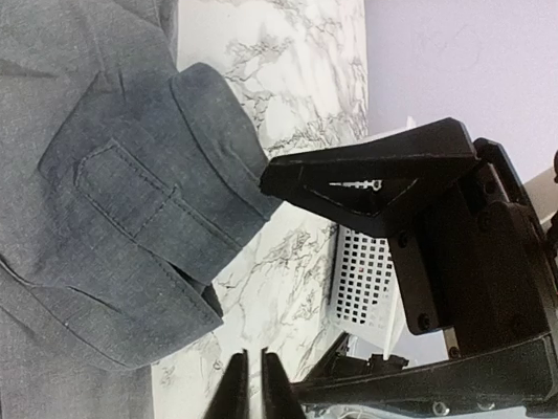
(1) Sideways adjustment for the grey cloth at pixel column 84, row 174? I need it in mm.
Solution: left by 65 millimetres
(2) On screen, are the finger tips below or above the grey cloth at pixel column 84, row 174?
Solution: below
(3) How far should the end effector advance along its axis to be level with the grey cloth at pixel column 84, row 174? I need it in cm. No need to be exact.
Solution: ~5 centimetres
